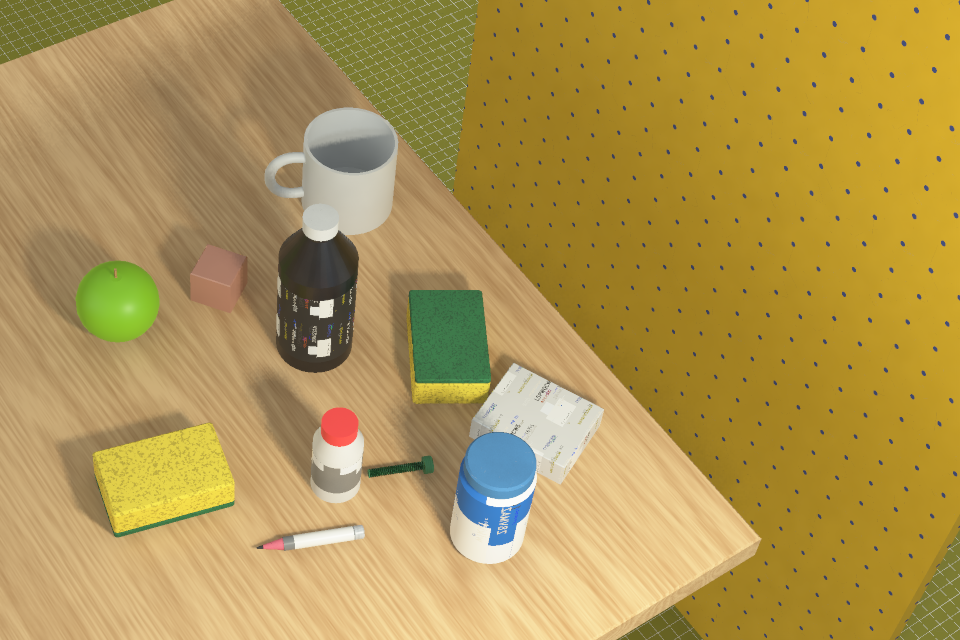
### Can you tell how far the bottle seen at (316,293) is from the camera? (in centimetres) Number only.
154

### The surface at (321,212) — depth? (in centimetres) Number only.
152

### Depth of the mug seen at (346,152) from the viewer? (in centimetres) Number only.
176

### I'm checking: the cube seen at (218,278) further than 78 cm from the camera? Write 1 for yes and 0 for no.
1

